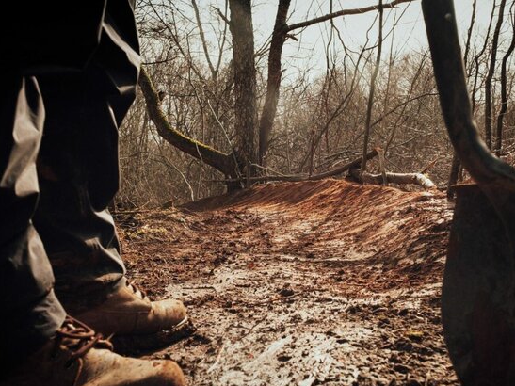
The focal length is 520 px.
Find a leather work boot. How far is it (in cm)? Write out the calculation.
Location: (138, 319)
Edge pixels: (74, 313), (193, 327)
Size in the image = sqrt((193 - 74)^2 + (327 - 313)^2) = 120 px
True size ≈ 25.8 cm
Depth = focal length * true size / size in the image = 520 * 25.8 / 120 = 111.8 cm
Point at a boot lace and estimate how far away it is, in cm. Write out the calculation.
Location: (78, 340)
Edge pixels: (56, 335), (112, 346)
Size in the image = sqrt((112 - 56)^2 + (346 - 335)^2) = 57 px
True size ≈ 9.7 cm
Depth = focal length * true size / size in the image = 520 * 9.7 / 57 = 88.5 cm
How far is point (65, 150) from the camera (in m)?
1.07
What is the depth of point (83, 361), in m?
0.86
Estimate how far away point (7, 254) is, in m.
0.77
